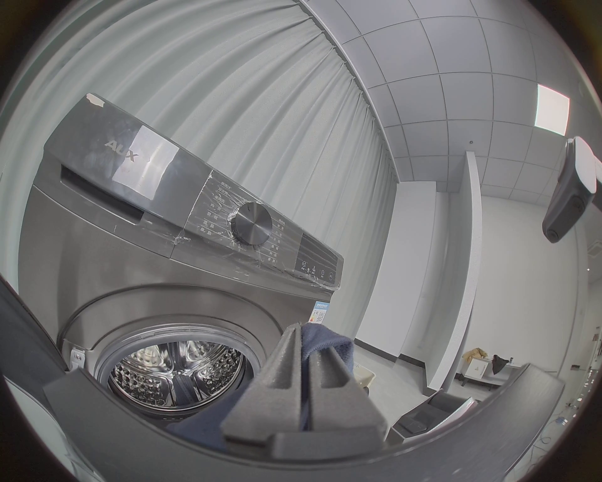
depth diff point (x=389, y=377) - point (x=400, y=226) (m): -1.20
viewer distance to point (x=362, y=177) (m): 1.68
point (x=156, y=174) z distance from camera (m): 0.14
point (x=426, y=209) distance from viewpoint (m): 2.37
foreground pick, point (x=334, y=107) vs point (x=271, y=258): point (x=271, y=258)
